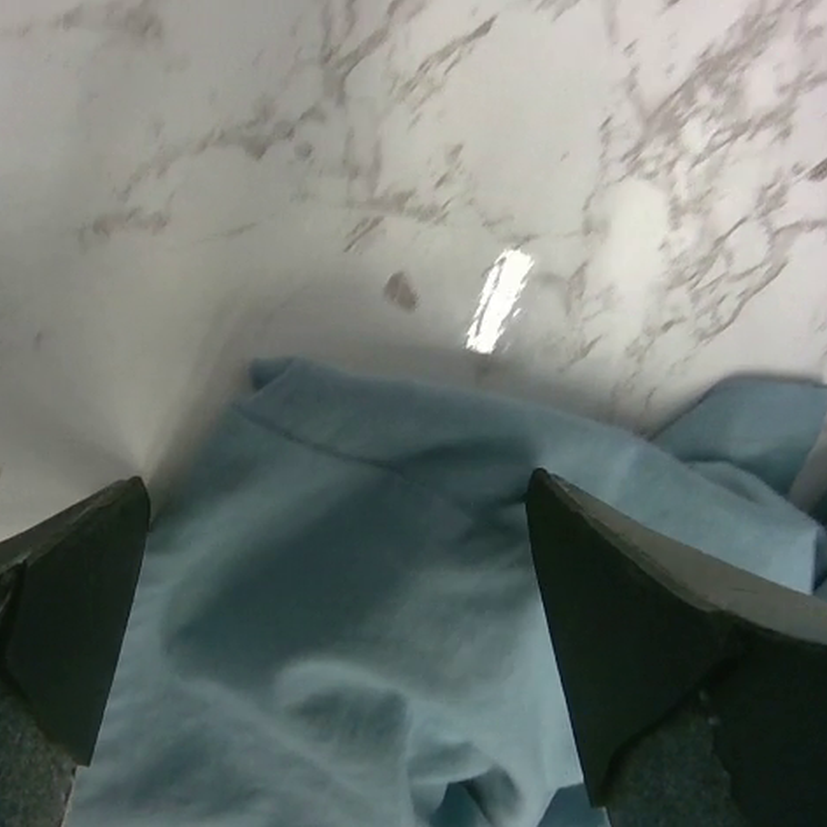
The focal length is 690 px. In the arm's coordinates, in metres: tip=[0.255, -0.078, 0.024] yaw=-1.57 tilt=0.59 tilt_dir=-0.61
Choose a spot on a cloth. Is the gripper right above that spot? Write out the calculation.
Cloth: at (367, 565)
Spot straight below the gripper: (323, 482)
Error right in the image ≈ 0.008 m
Error up in the image ≈ -0.019 m
Image right, in the arm's axes = (cos(yaw), sin(yaw)) = (cos(-1.57), sin(-1.57)) = (0.001, -1.000)
Image up, in the arm's axes = (-sin(yaw), cos(yaw)) = (1.000, 0.001)
Move = error right × image right + error up × image up = 0.008 × (0.001, -1.000) + (-0.019) × (1.000, 0.001) = (-0.019, -0.008) m
Target = tip + move = (0.255, -0.078) + (-0.019, -0.008) = (0.236, -0.086) m
Distance to move = √((-0.019)² + (-0.008)²) = 0.021 m
Lined up (within 0.02 m)? 0.021 ≥ 0.02, so no
